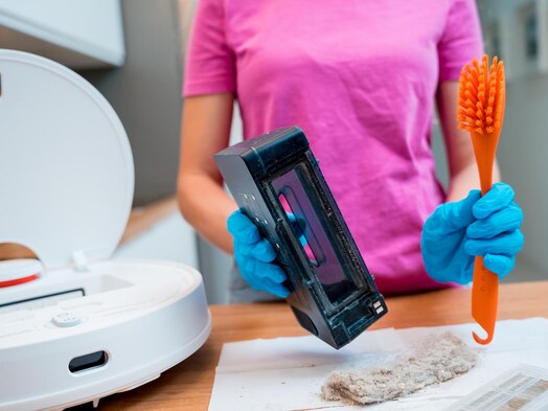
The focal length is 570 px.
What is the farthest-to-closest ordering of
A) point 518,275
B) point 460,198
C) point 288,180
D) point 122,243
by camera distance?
point 518,275
point 122,243
point 460,198
point 288,180

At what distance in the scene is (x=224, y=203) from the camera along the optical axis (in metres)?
0.82

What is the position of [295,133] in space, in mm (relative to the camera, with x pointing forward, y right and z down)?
(499, 19, -63)

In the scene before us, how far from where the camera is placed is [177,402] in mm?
520

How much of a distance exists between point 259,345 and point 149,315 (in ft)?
0.54

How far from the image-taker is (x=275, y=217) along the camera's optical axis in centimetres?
50

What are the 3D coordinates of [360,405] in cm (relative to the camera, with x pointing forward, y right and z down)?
(47, 7, 17)

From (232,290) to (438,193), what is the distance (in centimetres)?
36

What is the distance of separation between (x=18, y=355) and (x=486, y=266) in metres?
0.42

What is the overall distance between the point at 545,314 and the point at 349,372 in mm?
296

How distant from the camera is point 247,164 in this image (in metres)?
0.48

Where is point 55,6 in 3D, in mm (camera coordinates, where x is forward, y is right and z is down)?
(1099, -418, -381)

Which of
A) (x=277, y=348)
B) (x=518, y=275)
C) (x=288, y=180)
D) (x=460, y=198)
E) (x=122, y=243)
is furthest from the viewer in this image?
(x=518, y=275)

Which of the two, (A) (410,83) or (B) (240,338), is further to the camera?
(A) (410,83)

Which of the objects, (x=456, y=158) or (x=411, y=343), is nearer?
(x=411, y=343)

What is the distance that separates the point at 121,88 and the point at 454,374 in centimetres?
126

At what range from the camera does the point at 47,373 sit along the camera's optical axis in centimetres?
46

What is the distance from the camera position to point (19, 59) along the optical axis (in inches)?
23.5

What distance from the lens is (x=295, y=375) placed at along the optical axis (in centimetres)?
54

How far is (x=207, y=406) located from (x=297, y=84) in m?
0.47

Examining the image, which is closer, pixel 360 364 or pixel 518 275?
pixel 360 364

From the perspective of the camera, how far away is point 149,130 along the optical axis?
1.59 m

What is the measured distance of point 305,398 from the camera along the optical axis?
49cm
